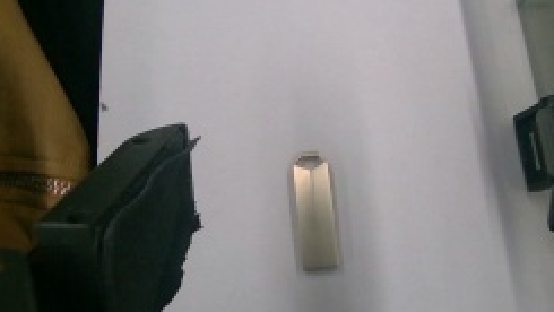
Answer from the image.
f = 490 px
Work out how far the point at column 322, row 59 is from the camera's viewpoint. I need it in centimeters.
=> Around 17.8 centimeters.
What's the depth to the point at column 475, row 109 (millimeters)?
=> I'd say 169 millimeters.
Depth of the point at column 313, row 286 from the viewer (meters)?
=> Estimated at 0.163 meters.
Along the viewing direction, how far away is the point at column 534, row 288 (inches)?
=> Somewhere near 6.1 inches.
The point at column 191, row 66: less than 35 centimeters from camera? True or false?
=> True.
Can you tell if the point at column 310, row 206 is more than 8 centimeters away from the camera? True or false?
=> True.
